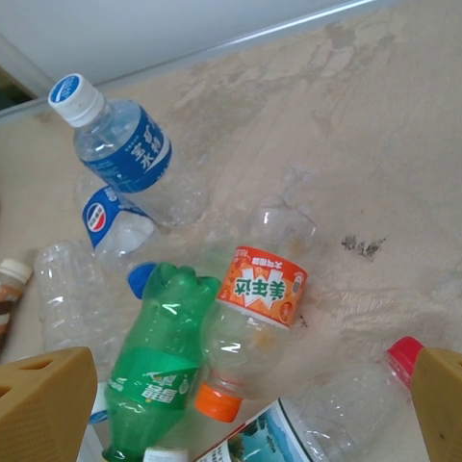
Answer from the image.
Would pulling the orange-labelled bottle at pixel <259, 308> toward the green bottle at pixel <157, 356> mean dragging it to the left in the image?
yes

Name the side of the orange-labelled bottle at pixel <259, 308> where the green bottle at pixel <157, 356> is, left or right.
left

